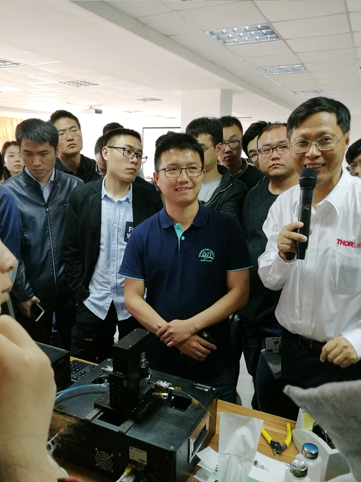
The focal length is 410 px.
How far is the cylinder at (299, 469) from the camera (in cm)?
100.0
